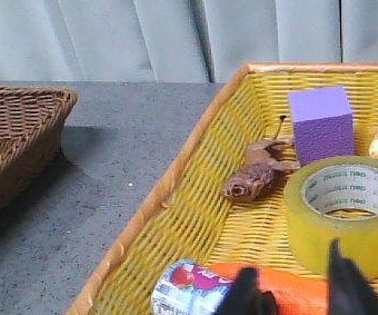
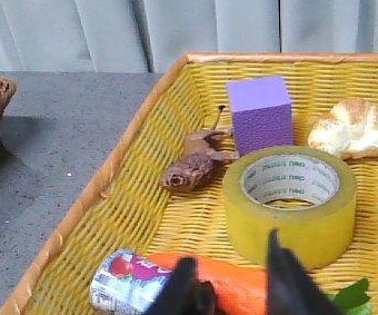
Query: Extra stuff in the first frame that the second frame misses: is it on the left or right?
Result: left
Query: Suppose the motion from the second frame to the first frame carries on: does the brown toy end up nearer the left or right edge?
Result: right
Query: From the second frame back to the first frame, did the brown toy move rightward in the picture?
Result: yes
